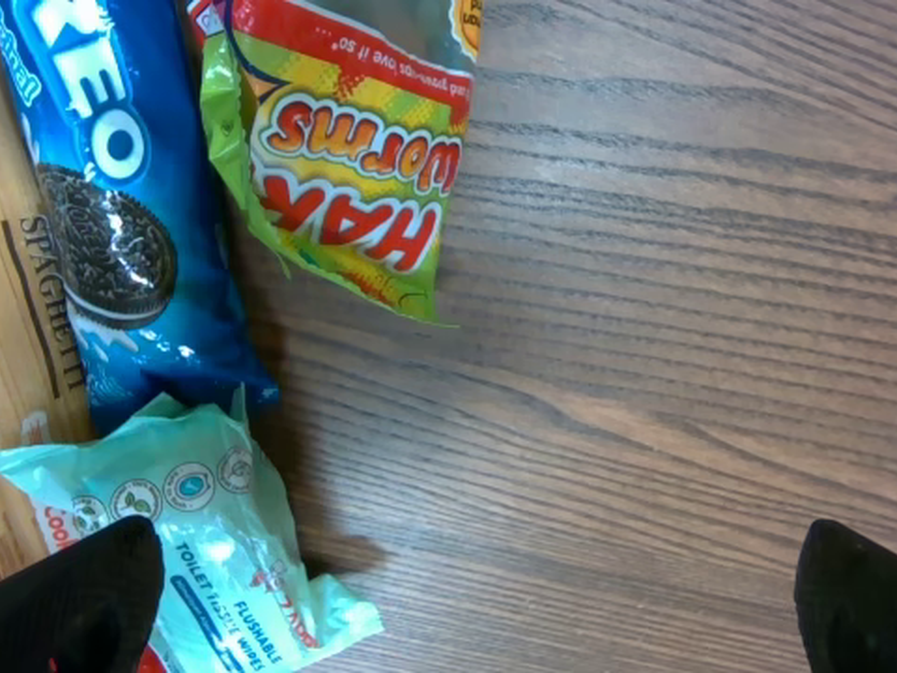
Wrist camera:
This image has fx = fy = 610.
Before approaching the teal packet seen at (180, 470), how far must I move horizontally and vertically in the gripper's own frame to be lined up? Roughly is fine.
85 mm left, 41 mm down

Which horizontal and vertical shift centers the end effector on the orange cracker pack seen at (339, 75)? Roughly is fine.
29 mm left, 65 mm up

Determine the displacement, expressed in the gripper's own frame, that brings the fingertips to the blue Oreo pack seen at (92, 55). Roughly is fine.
96 mm left, 69 mm up, 98 mm forward

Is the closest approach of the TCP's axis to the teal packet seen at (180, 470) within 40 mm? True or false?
false

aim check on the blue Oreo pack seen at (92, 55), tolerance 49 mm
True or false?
false

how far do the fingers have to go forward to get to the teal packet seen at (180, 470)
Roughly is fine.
71 mm

